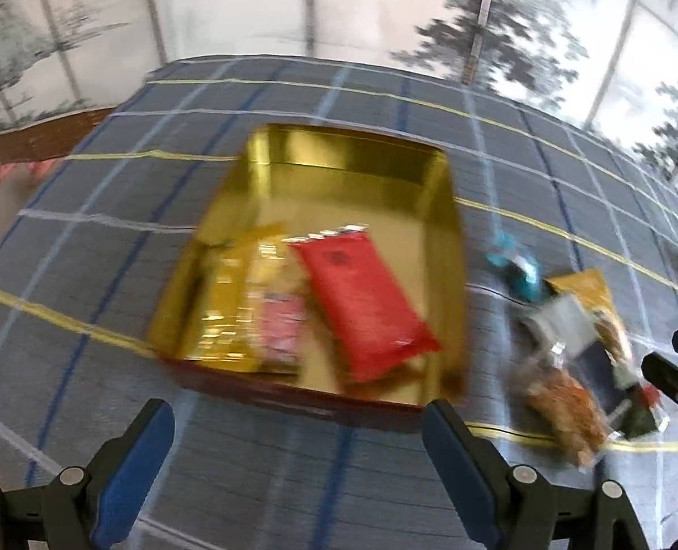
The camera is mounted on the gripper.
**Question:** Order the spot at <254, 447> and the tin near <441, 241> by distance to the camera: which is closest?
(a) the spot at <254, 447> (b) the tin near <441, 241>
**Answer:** a

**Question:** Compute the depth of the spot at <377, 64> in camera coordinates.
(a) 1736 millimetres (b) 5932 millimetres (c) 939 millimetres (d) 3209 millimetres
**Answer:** c

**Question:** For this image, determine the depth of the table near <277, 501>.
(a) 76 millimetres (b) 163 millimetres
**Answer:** b

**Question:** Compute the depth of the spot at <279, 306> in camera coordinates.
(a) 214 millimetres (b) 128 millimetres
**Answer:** a

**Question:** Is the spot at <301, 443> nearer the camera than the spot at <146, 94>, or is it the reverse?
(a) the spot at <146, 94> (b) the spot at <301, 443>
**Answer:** b

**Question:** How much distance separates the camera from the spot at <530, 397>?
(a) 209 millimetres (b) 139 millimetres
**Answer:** a

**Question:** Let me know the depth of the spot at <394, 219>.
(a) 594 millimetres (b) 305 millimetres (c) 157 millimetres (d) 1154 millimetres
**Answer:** b

